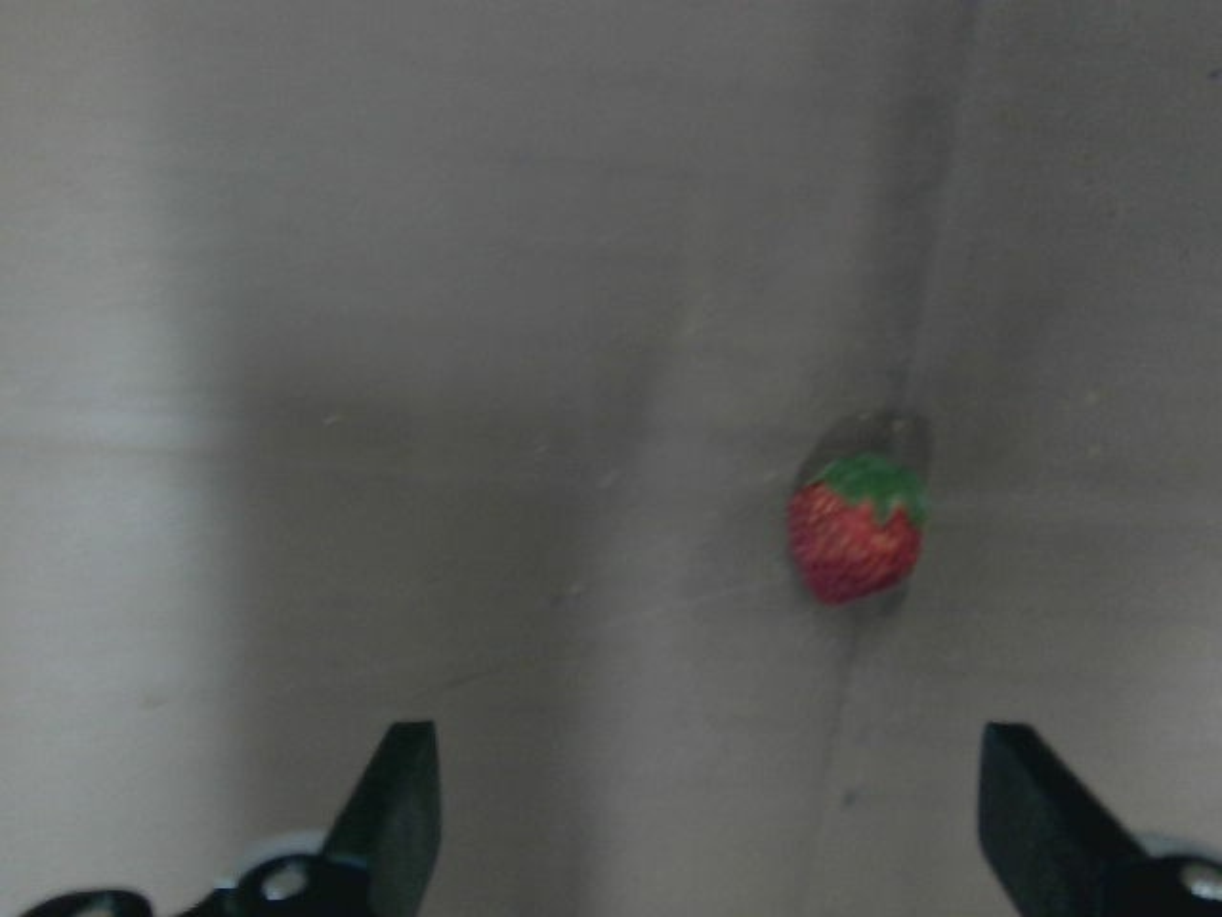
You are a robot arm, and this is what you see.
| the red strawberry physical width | 3.2 cm. |
